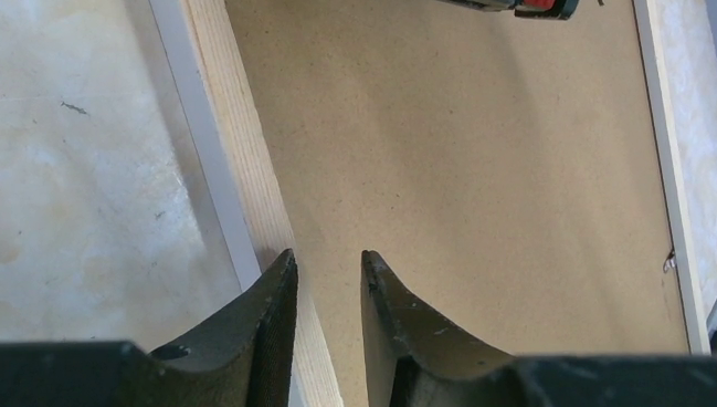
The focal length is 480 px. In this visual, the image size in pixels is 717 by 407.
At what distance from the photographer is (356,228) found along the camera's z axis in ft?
0.61

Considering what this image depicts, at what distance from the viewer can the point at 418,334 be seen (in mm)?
84

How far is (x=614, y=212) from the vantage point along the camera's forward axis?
31.9 centimetres

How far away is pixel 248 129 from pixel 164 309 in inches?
2.47

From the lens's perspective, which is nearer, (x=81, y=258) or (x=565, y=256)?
(x=81, y=258)

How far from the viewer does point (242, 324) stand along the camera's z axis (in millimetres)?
87

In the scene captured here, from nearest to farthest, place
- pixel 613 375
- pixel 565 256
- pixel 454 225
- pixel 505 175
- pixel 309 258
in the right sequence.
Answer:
pixel 613 375 < pixel 309 258 < pixel 454 225 < pixel 505 175 < pixel 565 256

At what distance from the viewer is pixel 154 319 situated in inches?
5.75

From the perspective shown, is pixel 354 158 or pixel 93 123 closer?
pixel 93 123

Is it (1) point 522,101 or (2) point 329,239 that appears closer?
(2) point 329,239

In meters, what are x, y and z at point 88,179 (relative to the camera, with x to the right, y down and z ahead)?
(-0.079, -0.007, 0.135)

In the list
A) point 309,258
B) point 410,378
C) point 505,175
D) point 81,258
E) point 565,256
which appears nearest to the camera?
point 410,378

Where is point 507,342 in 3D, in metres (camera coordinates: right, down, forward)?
(0.074, 0.069, 0.244)

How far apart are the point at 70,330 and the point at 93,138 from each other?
0.183ft

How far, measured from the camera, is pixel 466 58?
229 millimetres

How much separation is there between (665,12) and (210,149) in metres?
0.41

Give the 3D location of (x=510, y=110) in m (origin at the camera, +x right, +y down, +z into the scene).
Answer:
(0.078, -0.048, 0.250)

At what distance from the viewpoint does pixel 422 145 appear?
21.0 centimetres

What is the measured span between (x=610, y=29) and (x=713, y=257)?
0.852ft

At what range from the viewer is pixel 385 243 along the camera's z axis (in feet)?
0.64

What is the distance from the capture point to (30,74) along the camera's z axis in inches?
4.96

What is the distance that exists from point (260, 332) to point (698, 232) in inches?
18.33

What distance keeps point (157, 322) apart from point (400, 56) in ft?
0.46
